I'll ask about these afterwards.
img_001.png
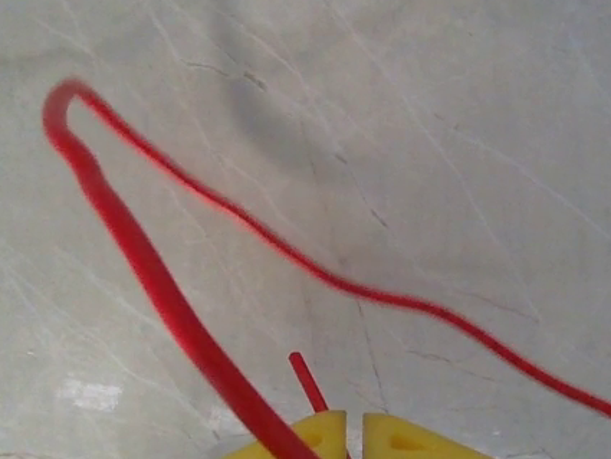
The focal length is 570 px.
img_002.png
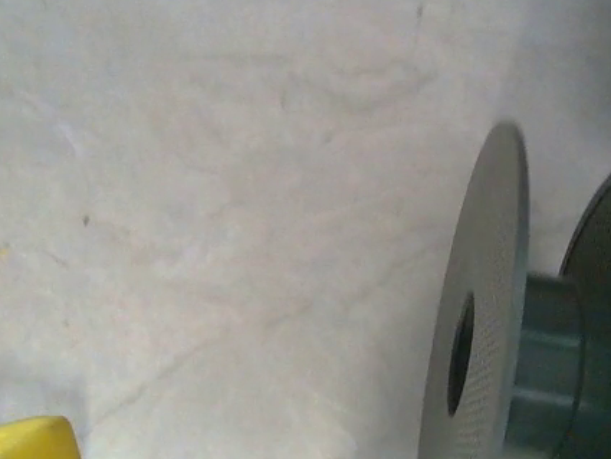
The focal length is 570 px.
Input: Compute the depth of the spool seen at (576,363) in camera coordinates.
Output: About 8.4 inches.
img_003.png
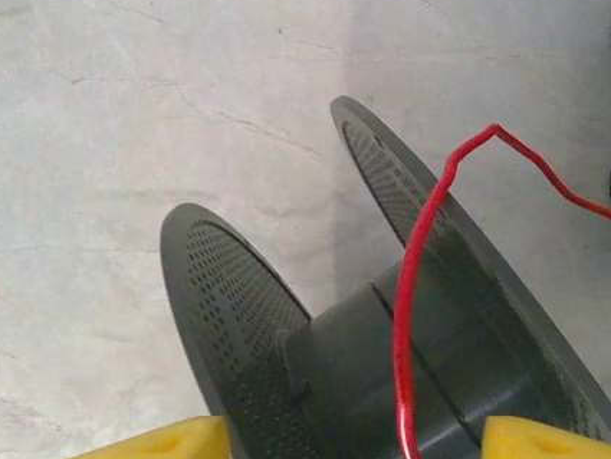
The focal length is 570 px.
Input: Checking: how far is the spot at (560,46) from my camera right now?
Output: About 12.2 inches.
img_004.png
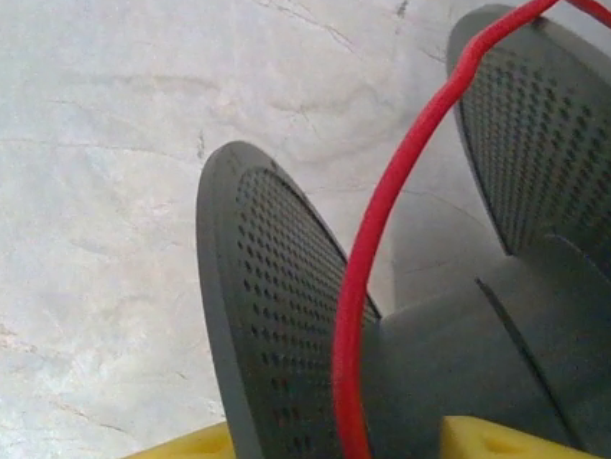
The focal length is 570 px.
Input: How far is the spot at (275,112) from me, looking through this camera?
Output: About 10.6 inches.
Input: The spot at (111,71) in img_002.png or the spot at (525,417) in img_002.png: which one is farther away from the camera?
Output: The spot at (111,71) in img_002.png.
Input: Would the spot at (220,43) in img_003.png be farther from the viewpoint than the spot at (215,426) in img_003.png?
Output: Yep.
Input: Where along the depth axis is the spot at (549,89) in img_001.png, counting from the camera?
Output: About 4.8 inches.
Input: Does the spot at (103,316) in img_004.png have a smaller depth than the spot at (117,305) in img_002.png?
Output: Yep.
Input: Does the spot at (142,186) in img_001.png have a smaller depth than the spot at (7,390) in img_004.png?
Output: Yep.
